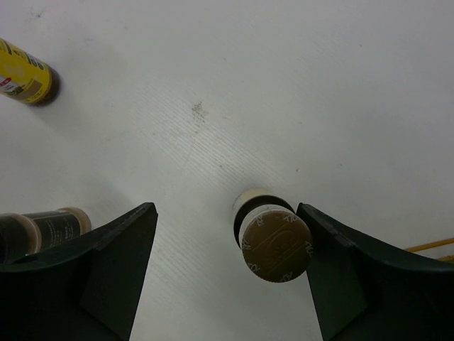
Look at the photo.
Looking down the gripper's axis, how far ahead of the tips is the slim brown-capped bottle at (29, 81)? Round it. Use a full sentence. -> Counting only the direction the gripper points, the slim brown-capped bottle at (29, 81) is ahead of the jaw tips by 13 cm.
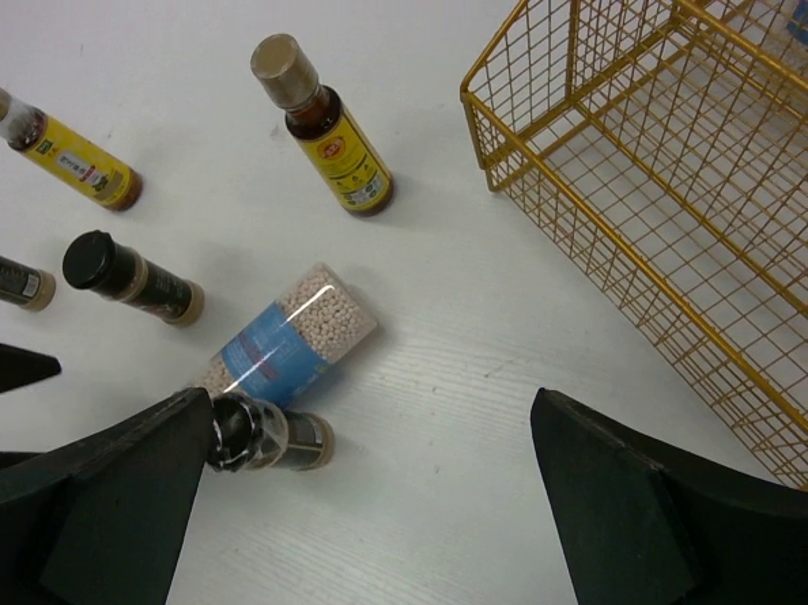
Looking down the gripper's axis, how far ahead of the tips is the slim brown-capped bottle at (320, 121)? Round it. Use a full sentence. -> Counting only the direction the gripper points, the slim brown-capped bottle at (320, 121) is ahead of the jaw tips by 21 cm.
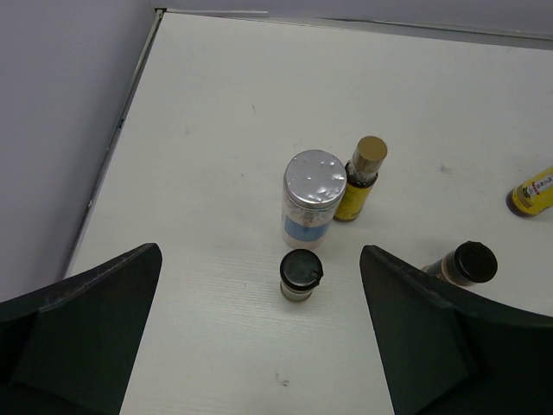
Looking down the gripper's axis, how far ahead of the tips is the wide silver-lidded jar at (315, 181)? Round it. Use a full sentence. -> Counting only the direction the gripper points, the wide silver-lidded jar at (315, 181) is ahead of the jaw tips by 13 cm.
